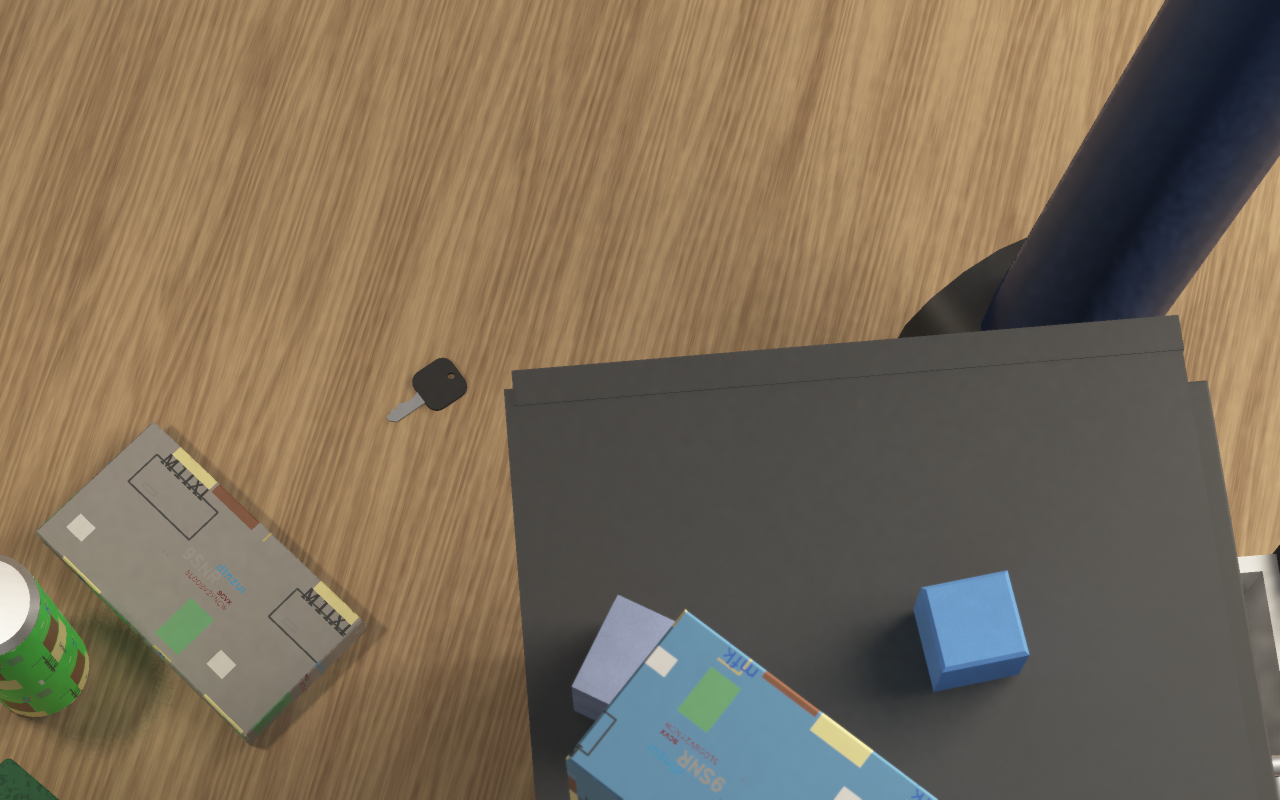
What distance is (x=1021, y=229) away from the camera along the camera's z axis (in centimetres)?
152.8

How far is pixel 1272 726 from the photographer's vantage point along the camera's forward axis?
1.308 meters

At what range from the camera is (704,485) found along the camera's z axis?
3.365 ft

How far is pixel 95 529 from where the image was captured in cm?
144.6

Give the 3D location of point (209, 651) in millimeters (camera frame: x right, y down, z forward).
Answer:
(-227, 132, 1423)

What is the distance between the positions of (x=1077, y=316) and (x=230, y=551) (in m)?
0.481

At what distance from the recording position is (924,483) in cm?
102.6

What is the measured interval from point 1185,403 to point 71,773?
0.668 meters

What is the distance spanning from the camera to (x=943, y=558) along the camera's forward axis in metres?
1.016

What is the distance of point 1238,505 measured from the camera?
1473mm

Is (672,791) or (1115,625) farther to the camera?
(1115,625)

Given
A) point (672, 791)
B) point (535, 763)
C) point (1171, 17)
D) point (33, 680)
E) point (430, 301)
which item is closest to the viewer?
point (672, 791)

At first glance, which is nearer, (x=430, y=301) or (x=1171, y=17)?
(x=1171, y=17)

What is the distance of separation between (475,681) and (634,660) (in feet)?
1.597

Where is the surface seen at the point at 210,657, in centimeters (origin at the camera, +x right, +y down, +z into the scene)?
(-22.6, 13.6, 142.2)

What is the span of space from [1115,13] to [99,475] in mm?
638

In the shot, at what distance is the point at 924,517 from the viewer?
40.21 inches
